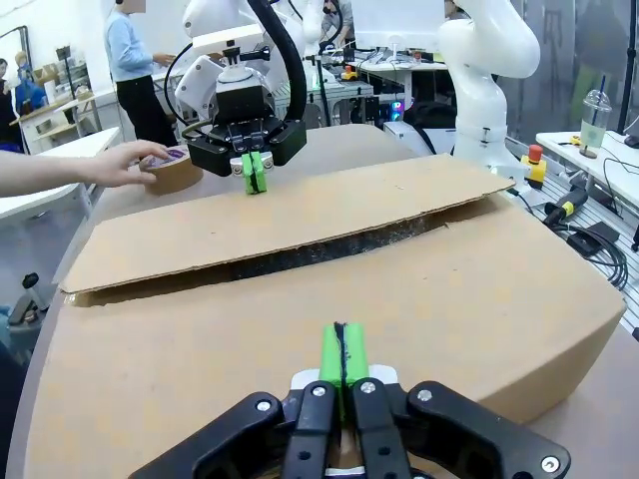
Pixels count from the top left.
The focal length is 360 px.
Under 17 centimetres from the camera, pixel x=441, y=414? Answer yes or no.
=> yes
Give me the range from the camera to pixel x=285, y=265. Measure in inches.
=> about 8.8 inches
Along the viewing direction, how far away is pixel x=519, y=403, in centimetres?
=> about 16.9 centimetres
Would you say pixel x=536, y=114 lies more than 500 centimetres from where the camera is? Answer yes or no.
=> no
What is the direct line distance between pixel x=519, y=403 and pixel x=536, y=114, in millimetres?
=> about 3278 millimetres
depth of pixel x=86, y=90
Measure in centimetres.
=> about 275.3 centimetres
